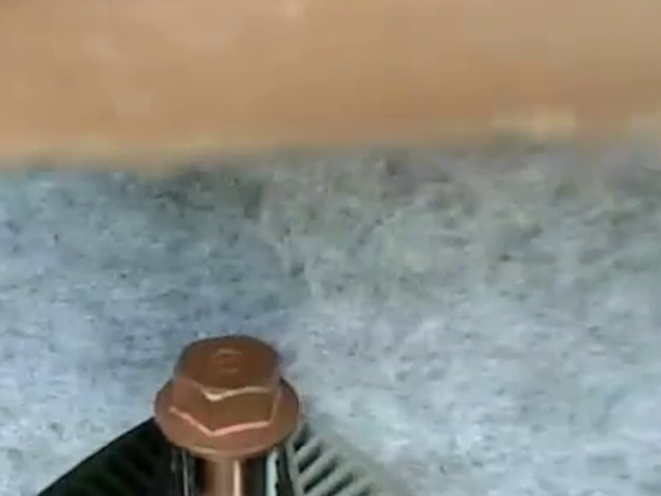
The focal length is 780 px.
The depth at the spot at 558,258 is 9.8 cm.
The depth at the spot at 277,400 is 10.2 cm.
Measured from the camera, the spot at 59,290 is 9.8 cm away.
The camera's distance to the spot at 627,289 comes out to 10.0 cm.
